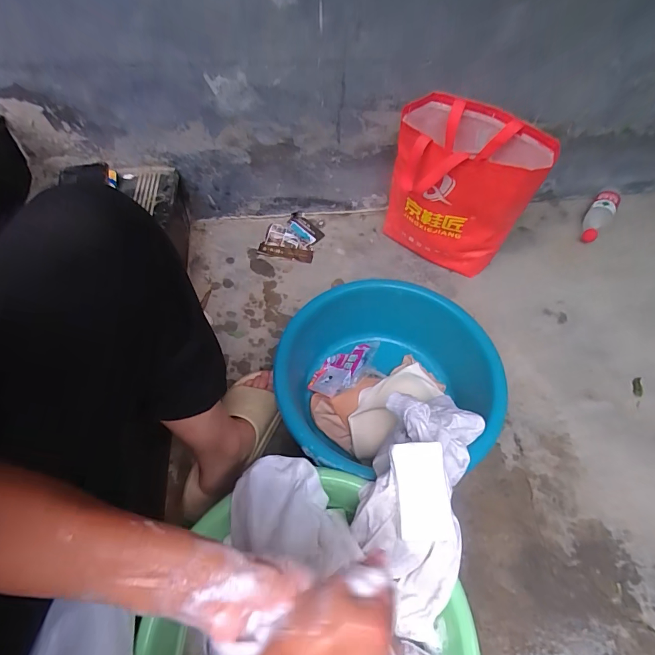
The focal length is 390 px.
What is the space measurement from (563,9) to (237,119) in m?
0.693

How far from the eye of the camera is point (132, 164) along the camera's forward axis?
838 millimetres

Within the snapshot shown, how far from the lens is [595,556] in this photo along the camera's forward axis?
60.7 centimetres

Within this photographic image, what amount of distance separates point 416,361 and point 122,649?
2.027 ft

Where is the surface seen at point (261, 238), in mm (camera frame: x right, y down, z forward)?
(-171, -231, 1000)

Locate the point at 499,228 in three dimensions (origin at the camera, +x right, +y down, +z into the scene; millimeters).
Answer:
(373, -213, 835)

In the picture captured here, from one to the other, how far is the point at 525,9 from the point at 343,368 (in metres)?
0.789

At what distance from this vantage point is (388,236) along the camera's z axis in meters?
1.007

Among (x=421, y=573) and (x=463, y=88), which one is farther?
(x=463, y=88)

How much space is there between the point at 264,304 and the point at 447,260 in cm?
44.7

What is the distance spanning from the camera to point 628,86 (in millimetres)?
886

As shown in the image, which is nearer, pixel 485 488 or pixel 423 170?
pixel 485 488

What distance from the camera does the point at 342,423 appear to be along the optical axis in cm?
69.0

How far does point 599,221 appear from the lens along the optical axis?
102.7 cm

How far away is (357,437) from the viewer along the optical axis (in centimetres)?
67.5

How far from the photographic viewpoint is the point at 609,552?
0.609m

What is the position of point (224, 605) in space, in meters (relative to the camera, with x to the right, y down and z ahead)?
(-0.081, 0.219, 0.306)

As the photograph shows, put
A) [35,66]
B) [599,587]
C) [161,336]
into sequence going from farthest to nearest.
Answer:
[35,66], [599,587], [161,336]

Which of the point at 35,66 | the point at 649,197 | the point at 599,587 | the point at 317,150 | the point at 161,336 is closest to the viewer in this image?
the point at 161,336

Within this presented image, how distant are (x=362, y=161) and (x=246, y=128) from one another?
0.281 m

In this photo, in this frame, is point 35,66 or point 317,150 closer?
point 35,66

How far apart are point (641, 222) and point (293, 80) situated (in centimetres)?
97.2

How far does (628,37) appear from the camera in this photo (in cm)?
79.2
